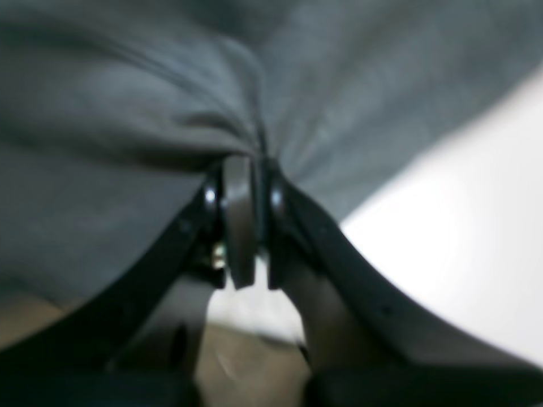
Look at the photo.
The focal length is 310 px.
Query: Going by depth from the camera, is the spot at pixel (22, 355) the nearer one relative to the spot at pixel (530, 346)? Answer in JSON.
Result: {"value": true}
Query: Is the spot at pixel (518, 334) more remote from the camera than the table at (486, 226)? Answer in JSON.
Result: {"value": true}
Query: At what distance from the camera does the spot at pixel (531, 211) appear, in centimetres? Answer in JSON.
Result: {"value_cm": 15.2}
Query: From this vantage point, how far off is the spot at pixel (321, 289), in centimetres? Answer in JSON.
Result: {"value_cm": 7.1}
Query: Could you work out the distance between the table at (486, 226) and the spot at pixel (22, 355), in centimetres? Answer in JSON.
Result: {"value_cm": 17.2}
